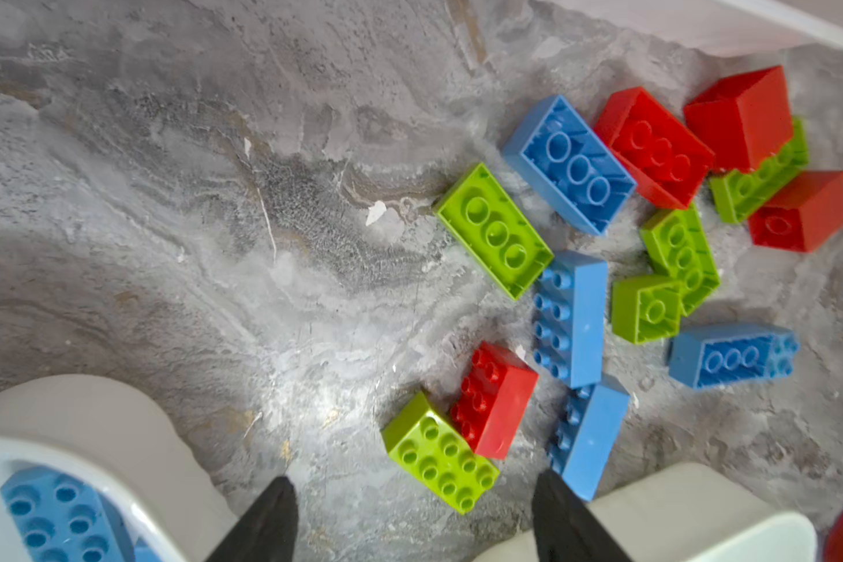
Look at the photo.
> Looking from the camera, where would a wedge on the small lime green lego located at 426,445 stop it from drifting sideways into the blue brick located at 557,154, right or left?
right
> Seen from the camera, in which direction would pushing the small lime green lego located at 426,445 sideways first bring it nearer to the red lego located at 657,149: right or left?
right
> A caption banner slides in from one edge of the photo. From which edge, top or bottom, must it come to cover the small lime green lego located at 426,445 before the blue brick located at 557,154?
bottom
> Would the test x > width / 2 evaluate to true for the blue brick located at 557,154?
yes
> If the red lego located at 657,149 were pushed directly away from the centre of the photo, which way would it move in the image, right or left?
right
